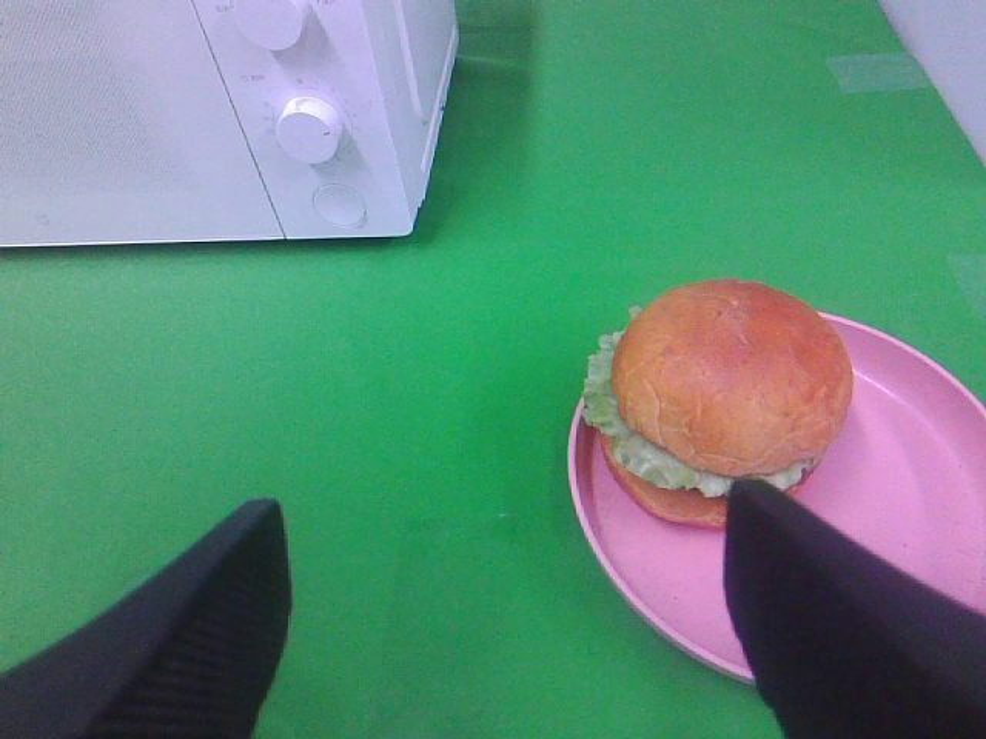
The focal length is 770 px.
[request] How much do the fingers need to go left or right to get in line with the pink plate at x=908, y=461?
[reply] Right by 21.7 cm
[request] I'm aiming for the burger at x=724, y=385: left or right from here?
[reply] Right
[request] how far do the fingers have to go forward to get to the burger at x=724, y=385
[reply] 19.2 cm
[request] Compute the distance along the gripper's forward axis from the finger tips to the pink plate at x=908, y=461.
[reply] 24.5 cm
